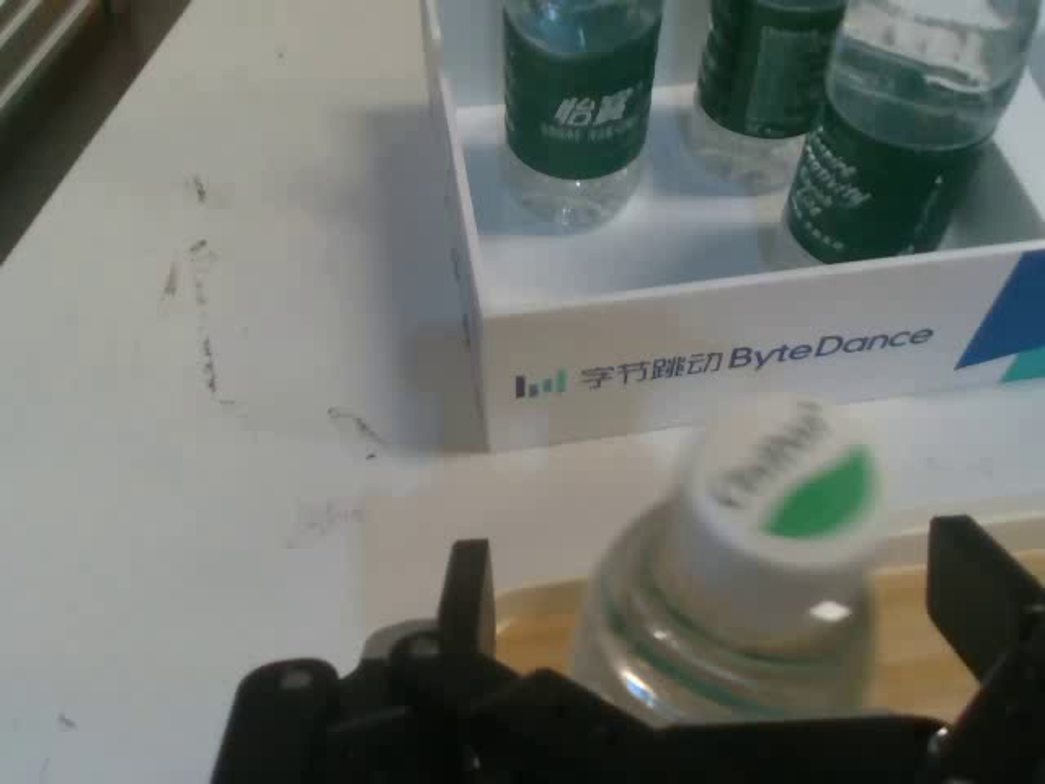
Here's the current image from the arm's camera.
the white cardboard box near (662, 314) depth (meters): 0.316
